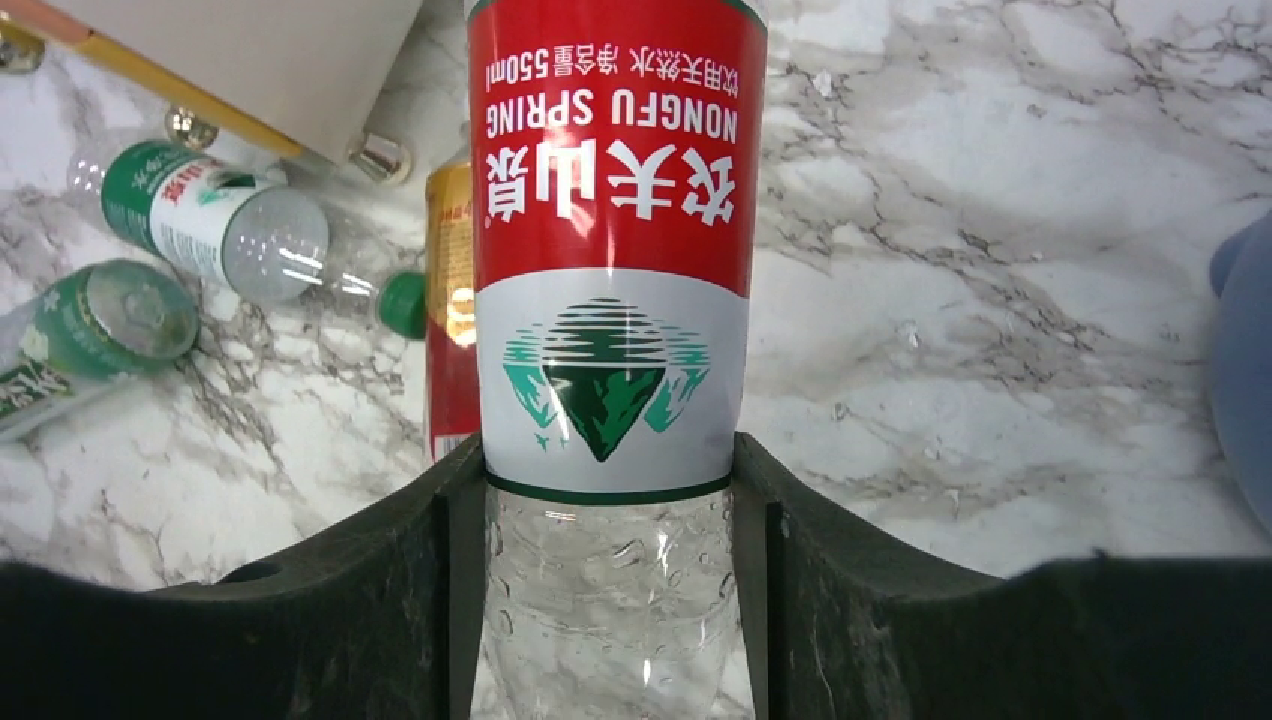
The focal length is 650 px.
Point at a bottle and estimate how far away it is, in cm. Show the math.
Location: (104, 330)
Endpoints: (55, 283), (106, 390)
Apparent size = sqrt((106 - 55)^2 + (390 - 283)^2) = 119 px
Physical size ≈ 6.1 cm
Depth = focal length * physical size / apparent size = 650 * 6.1 / 119 = 33.3 cm
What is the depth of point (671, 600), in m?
0.127
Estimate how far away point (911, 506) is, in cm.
27.8
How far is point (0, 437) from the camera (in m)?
0.381
